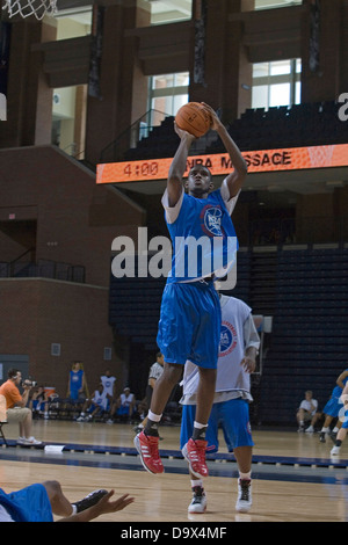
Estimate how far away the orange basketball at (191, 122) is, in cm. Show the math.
Edges: (180, 107), (207, 132)
Actual span ~ 24.6 cm
Apparent span = sqrt((207 - 180)**2 + (132 - 107)**2) = 37 px
Focal length ~ 860 px
Depth = focal length * actual span / apparent span = 860 * 24.6 / 37 = 571.8 cm
